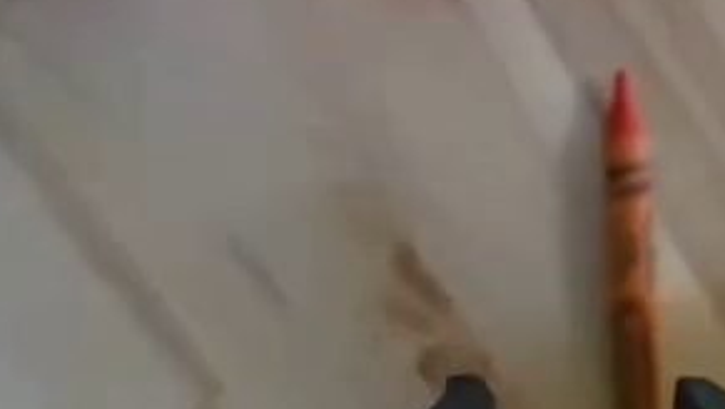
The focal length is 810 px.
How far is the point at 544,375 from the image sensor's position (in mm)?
157

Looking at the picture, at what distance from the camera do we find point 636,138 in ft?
0.502

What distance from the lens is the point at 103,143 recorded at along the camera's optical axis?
0.526ft

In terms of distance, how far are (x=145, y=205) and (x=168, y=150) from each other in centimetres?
1.1

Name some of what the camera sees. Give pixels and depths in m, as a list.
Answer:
- orange crayon (636, 298): 0.153 m
- pale wooden worktop (83, 198): 0.160 m

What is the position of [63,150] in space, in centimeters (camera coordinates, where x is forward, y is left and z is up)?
(16.0, 5.3, 0.9)

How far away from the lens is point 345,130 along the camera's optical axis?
0.522ft

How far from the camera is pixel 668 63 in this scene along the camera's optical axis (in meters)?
0.158

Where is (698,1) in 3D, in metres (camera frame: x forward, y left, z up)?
(0.158, -0.068, 0.042)

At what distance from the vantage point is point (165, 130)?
6.30 inches

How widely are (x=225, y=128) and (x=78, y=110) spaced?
0.085ft

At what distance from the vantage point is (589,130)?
158 millimetres

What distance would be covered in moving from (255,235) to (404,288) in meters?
0.030

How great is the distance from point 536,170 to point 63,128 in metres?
0.088

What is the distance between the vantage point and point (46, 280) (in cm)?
16.0
